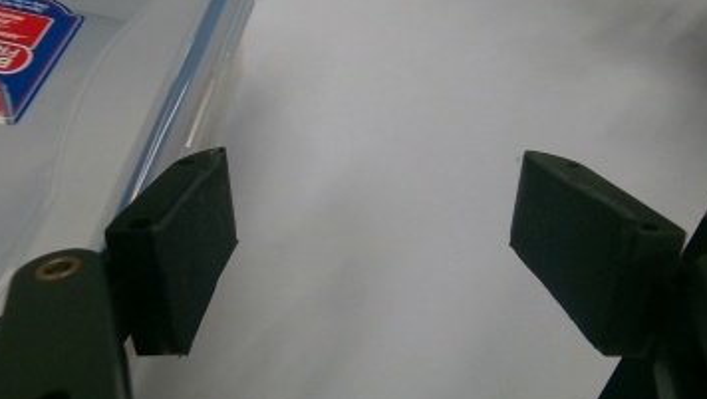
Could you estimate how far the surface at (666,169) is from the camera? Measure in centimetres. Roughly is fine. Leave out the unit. 25
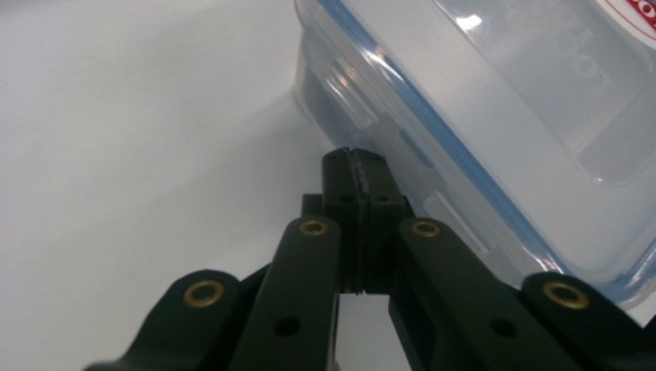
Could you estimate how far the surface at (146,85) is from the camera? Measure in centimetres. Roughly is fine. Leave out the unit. 14
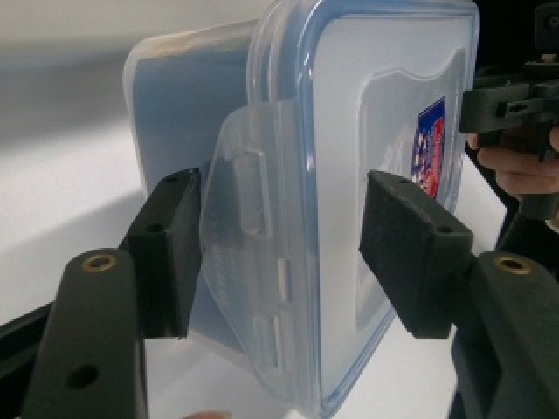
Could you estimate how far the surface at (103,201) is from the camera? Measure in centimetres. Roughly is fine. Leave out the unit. 17
